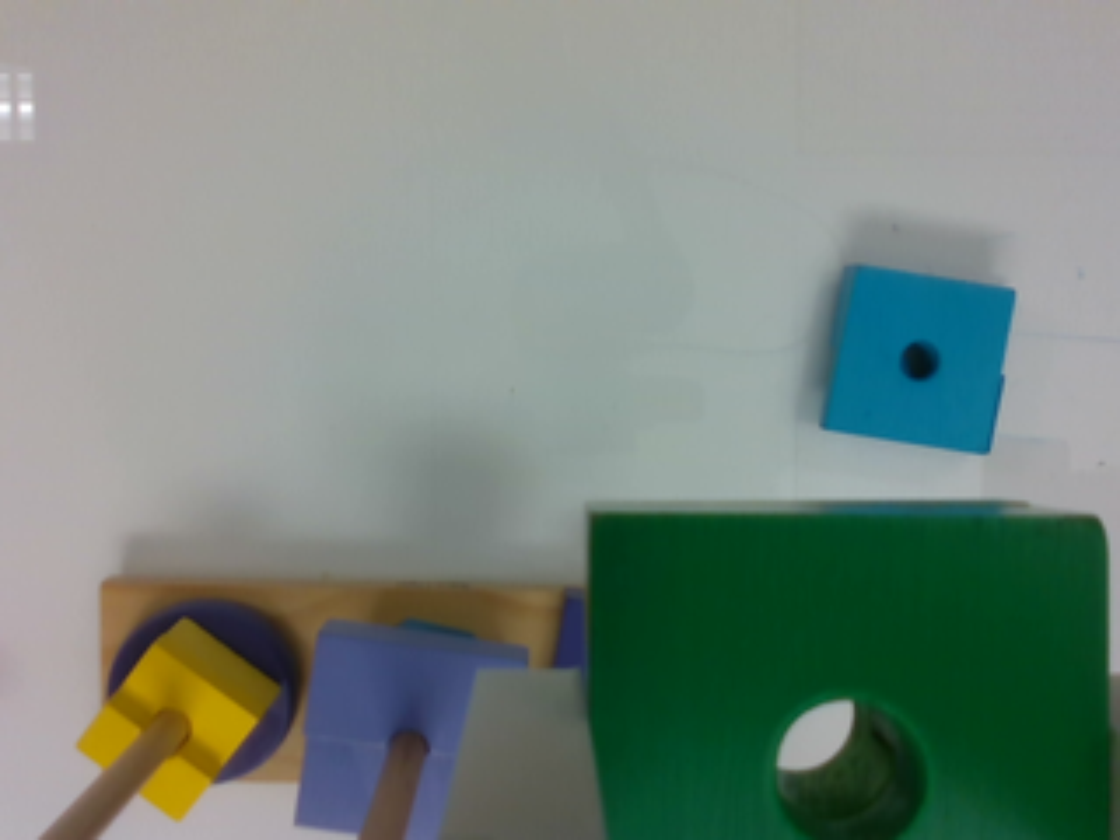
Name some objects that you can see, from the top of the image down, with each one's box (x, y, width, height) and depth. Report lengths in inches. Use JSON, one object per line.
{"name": "blue square block", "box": [822, 266, 193, 189], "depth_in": 18.2}
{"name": "wooden peg board", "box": [102, 578, 465, 202], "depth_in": 18.2}
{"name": "purple round disc", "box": [108, 598, 190, 182], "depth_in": 17.3}
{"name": "yellow block", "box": [77, 620, 203, 199], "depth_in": 16.2}
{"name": "blue square block", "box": [298, 620, 230, 220], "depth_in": 15.3}

